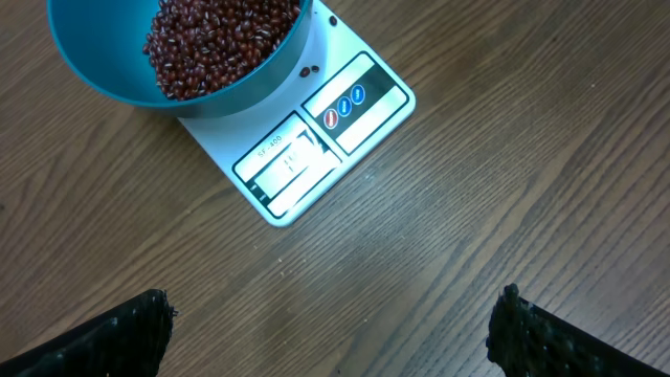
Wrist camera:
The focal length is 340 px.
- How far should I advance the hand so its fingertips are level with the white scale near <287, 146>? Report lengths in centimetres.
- Estimated 18.2 centimetres.
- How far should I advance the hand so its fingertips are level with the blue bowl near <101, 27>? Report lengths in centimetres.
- Estimated 18.8 centimetres.
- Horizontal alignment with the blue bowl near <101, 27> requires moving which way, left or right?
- For the blue bowl near <101, 27>, it's left.
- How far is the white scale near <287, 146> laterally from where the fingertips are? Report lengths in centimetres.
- Looks like 3.8 centimetres to the left.
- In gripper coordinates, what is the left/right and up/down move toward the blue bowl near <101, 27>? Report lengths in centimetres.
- It's 16.3 centimetres to the left and 7.0 centimetres up in the gripper's frame.
